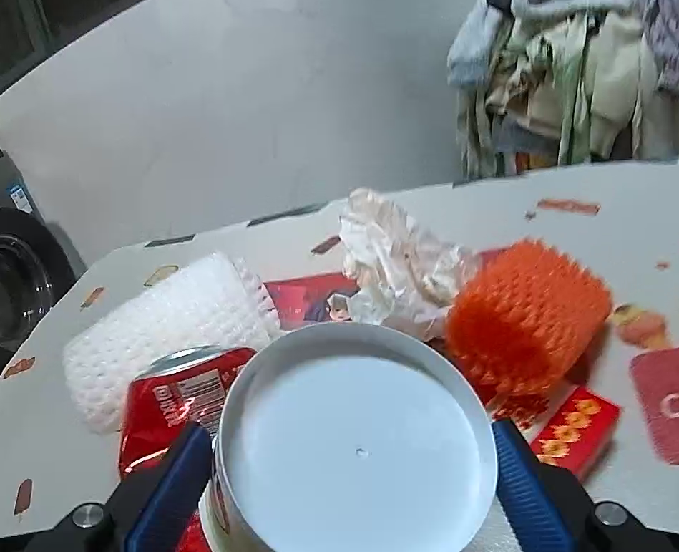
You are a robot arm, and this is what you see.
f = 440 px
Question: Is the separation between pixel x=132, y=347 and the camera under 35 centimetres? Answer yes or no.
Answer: yes

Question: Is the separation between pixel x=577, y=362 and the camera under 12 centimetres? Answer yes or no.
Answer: no

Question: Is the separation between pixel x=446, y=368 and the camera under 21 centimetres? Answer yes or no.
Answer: yes

